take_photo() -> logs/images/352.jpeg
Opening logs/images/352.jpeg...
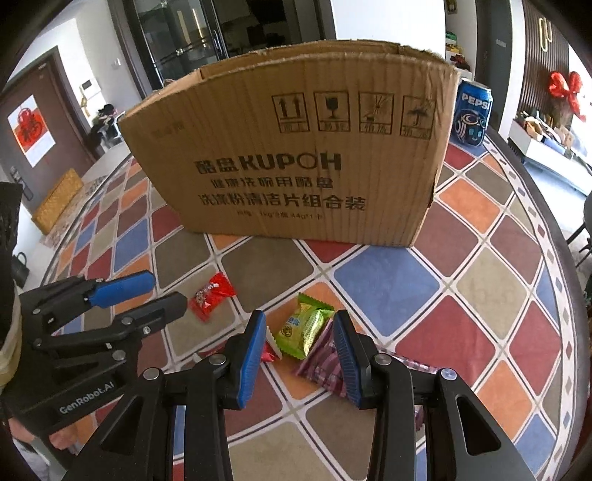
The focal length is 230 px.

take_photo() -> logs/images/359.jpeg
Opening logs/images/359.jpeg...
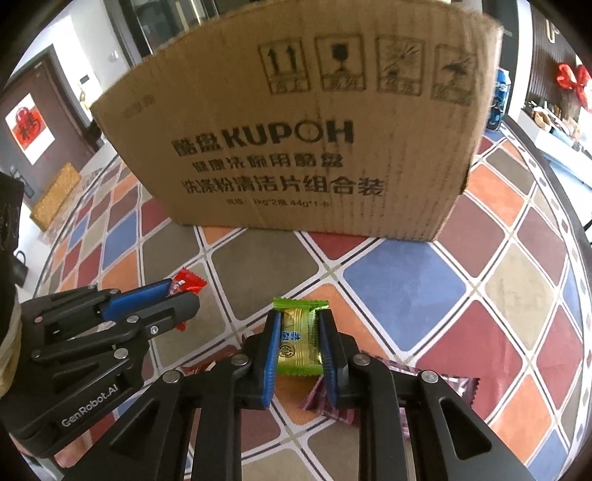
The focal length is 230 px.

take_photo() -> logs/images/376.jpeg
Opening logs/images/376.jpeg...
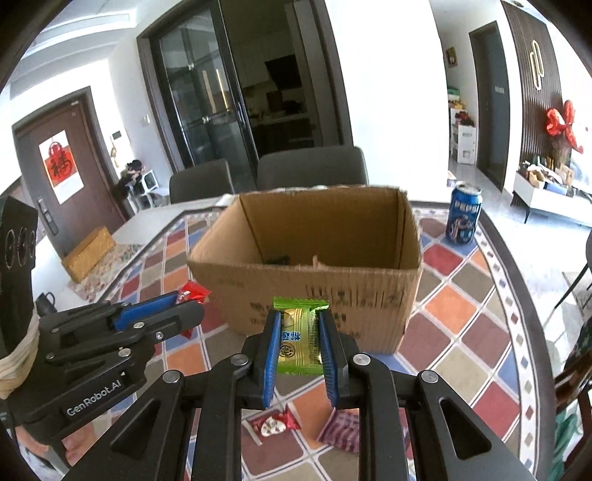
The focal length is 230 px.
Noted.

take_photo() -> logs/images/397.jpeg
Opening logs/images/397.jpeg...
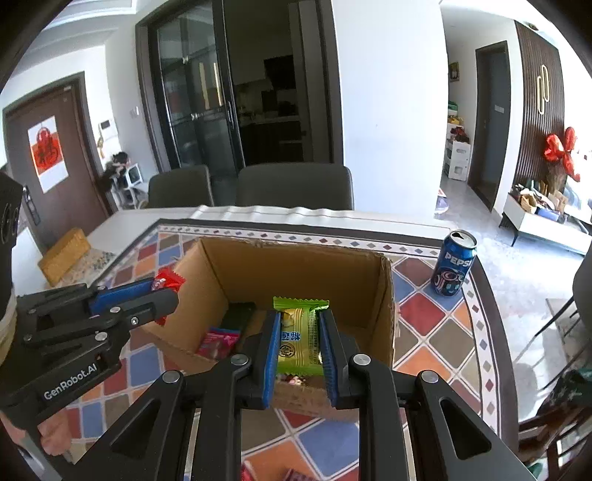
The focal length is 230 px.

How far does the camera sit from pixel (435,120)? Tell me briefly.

Roughly 918 mm from the viewpoint.

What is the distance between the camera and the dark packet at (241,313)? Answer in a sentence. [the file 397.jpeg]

That's 339 mm.

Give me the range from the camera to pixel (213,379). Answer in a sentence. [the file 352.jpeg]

It's about 65 mm away.

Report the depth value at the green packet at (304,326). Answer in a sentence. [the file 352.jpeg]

I'd estimate 146 mm.

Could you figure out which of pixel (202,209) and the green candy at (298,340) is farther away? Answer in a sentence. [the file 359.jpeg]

Pixel (202,209) is the more distant one.

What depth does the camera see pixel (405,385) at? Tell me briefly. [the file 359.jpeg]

Maybe 67 mm.

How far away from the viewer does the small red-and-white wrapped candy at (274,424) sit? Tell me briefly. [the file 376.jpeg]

192 mm or so.

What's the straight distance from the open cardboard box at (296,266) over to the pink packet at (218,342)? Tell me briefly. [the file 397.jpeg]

Looks like 141 mm.

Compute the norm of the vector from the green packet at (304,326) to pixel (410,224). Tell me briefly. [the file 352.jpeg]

Roughly 105 mm in a straight line.

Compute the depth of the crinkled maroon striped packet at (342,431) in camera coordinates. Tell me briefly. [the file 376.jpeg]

Maybe 182 mm.

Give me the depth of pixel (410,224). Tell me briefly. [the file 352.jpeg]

154 mm or so.

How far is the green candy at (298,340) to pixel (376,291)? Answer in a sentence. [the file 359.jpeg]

It's about 61 mm.

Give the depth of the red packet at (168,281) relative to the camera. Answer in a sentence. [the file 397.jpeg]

I'd say 144 mm.

